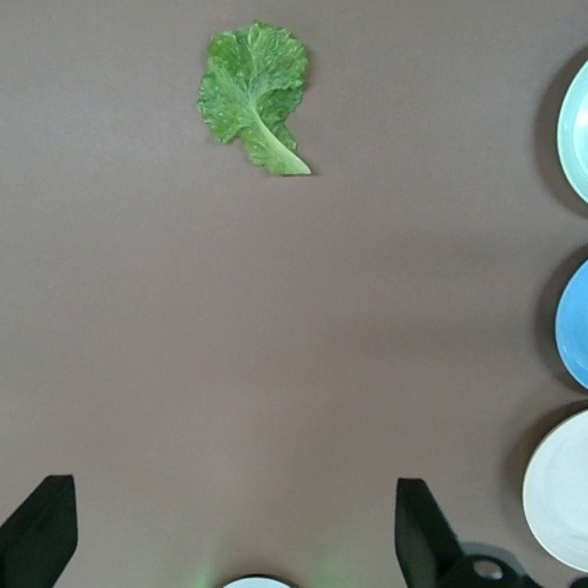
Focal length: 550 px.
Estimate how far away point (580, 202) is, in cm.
60.1
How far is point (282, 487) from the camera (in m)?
0.701
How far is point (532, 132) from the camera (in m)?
0.586
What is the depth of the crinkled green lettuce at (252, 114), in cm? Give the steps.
Physical size ≈ 14.1 cm
Opposite edges: (251, 26), (254, 163)
Size in pixels = √((254 − 251)² + (163 − 26)²) = 137 px
Distance from the camera = focal length × physical size / size in pixels = 550 × 14.1 / 137 = 56.6 cm
